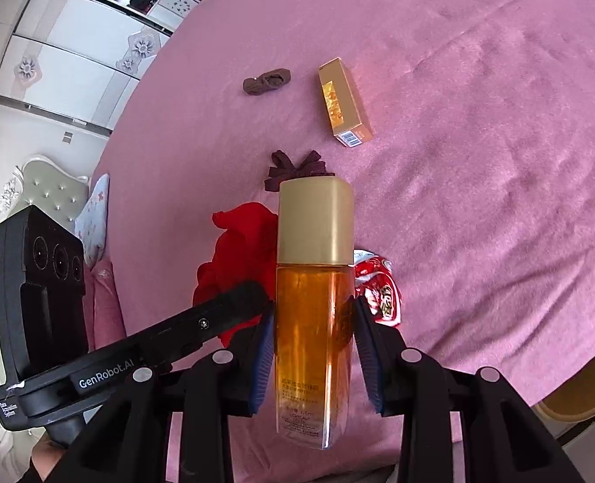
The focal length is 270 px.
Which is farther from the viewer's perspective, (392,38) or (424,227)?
(392,38)

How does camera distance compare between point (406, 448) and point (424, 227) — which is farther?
point (424, 227)

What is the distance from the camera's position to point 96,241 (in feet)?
3.149

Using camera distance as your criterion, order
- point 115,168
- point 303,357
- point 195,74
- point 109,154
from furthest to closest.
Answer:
point 109,154 > point 115,168 > point 195,74 > point 303,357

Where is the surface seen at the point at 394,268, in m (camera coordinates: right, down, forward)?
(0.096, 0.027, 0.256)

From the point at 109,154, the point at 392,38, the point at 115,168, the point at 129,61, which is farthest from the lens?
the point at 129,61

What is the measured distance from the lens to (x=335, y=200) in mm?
104

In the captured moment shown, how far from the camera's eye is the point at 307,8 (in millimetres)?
405

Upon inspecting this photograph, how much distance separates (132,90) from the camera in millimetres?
1899

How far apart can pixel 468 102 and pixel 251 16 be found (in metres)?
0.635

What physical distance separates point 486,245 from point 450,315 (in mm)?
72

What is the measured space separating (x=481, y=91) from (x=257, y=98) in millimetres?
366

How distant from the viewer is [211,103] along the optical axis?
1.773 feet

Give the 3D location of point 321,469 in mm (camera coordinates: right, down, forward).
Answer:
(25, 292, 255)

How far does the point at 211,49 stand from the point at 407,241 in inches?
30.35

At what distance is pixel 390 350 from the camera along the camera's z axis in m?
0.081

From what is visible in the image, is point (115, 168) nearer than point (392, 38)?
No

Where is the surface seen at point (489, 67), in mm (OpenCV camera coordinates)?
(215, -200, 203)

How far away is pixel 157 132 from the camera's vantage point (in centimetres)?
74.0

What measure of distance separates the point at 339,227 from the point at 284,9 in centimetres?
63.5

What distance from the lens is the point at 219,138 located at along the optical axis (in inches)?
19.29

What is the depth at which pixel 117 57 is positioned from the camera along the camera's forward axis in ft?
5.168

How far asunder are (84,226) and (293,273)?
1.539m
